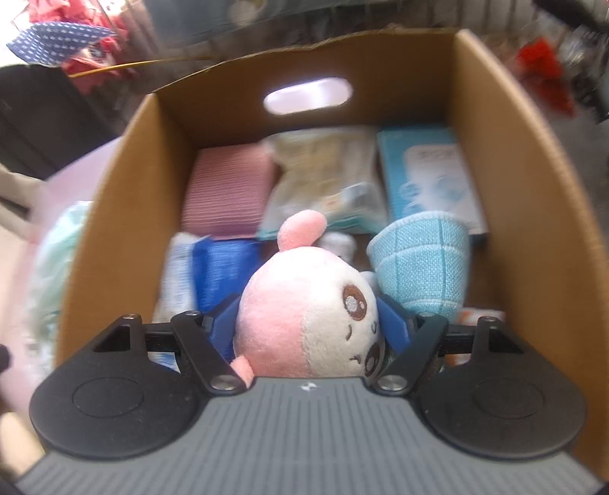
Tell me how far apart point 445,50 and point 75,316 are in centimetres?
32.9

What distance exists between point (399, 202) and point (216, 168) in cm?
16.8

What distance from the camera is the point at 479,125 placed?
18.0 centimetres

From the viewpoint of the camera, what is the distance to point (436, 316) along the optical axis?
9.2 cm

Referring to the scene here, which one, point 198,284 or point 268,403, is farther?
point 198,284

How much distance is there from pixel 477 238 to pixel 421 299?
0.09 meters

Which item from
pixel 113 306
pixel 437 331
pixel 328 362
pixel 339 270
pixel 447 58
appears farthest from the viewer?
pixel 447 58

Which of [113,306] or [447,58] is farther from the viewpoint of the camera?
[447,58]

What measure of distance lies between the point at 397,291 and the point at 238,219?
0.454 ft

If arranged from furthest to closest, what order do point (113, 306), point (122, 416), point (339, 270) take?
point (113, 306) > point (339, 270) > point (122, 416)

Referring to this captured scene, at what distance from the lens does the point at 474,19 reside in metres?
0.85

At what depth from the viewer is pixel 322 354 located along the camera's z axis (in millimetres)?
106

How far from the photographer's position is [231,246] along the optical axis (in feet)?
0.66

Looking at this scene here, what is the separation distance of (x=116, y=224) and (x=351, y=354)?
0.17 meters

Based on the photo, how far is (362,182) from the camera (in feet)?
0.69

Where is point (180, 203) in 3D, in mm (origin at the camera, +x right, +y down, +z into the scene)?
(-116, -28, 239)

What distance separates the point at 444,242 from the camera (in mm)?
145

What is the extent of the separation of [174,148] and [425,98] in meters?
0.24

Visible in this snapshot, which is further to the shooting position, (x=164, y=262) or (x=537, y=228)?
(x=164, y=262)

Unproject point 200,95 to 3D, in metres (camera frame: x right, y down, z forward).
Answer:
(-0.101, -0.129, 0.229)

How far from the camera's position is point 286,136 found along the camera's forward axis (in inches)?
10.16

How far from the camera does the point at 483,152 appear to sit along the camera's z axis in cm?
18.2

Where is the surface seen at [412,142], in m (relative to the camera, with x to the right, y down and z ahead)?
(0.091, -0.081, 0.230)
